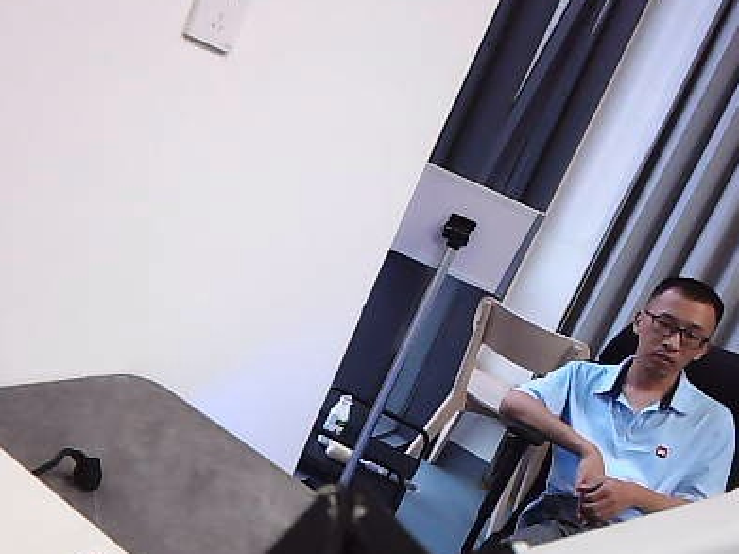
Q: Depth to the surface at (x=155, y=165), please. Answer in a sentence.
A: From where the picture was taken, the surface at (x=155, y=165) is about 42.8 in away.
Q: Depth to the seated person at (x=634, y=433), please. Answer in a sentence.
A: From where the picture was taken, the seated person at (x=634, y=433) is about 88.6 in away.
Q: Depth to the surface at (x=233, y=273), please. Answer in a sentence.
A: From where the picture was taken, the surface at (x=233, y=273) is about 53.3 in away.
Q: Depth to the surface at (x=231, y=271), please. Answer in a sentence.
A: From where the picture was taken, the surface at (x=231, y=271) is about 52.9 in away.
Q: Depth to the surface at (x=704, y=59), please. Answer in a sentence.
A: From where the picture was taken, the surface at (x=704, y=59) is about 132.4 in away.
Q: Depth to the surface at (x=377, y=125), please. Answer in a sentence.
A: From where the picture was taken, the surface at (x=377, y=125) is about 60.2 in away.
